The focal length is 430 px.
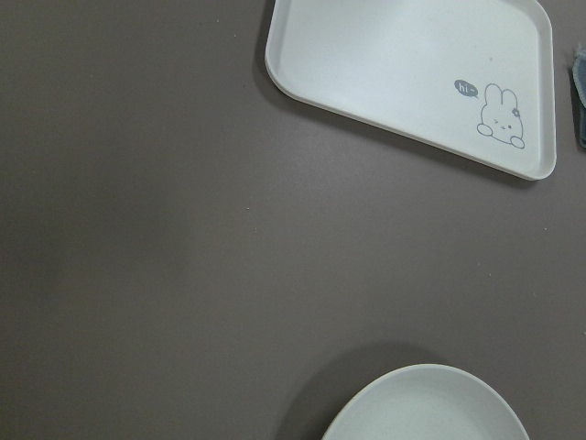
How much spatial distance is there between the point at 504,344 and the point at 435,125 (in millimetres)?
202

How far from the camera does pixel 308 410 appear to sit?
29.6cm

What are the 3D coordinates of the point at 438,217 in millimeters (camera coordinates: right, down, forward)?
(126, -4, 371)

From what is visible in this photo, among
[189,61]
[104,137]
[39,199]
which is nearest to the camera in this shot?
[39,199]

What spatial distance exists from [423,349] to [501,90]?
27.7 cm

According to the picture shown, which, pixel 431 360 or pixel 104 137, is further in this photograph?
pixel 431 360

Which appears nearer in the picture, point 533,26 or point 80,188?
point 80,188

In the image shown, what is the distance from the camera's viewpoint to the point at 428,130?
0.39 m

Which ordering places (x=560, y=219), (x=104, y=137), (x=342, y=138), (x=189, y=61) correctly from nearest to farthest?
(x=104, y=137) → (x=189, y=61) → (x=342, y=138) → (x=560, y=219)

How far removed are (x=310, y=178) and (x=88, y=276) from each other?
0.17 meters

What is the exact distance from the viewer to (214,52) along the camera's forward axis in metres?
0.33

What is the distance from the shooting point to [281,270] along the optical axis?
12.28 inches

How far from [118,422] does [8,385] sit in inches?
2.56

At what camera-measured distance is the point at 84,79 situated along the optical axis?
0.966ft

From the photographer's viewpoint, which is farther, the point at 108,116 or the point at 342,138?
the point at 342,138

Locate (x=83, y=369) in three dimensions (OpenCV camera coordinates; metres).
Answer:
(-0.126, 0.089, 0.256)

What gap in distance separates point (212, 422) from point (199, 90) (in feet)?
0.77

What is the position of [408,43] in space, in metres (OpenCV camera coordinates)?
(0.110, -0.170, 0.405)

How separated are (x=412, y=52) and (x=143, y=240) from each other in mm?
300

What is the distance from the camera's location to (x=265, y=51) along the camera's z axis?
1.124ft

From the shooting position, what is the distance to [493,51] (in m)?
0.44

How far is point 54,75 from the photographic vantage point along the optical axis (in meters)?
0.29

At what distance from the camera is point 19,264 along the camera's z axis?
0.26m
